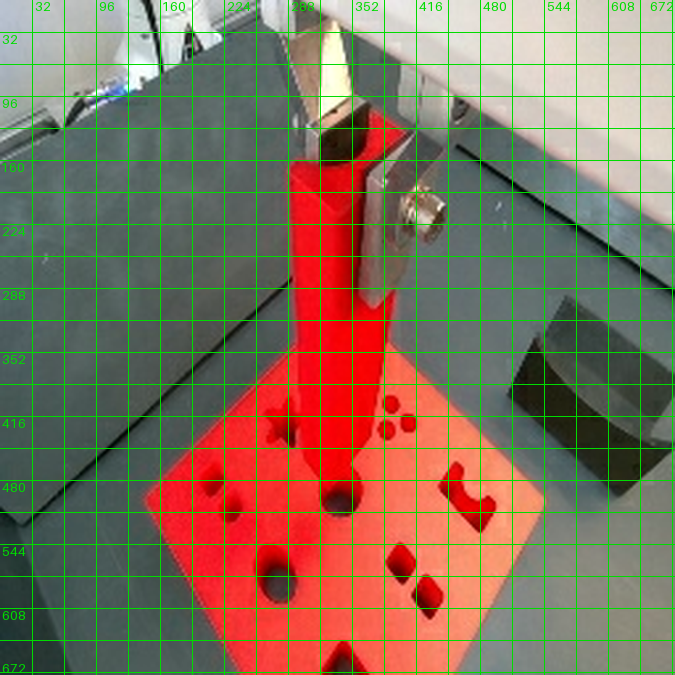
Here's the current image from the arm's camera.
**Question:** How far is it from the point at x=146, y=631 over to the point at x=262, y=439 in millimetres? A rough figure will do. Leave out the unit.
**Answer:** 147

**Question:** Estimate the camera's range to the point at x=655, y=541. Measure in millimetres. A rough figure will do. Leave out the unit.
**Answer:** 358

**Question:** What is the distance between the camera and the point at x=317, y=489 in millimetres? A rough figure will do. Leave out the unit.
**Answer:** 331

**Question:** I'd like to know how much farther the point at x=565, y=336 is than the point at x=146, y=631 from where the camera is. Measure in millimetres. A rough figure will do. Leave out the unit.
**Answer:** 112

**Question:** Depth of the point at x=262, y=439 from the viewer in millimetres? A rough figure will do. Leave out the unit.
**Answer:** 352

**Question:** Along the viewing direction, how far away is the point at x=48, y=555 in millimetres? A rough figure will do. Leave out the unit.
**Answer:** 357

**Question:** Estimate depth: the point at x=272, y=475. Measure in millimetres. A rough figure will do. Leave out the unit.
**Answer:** 337

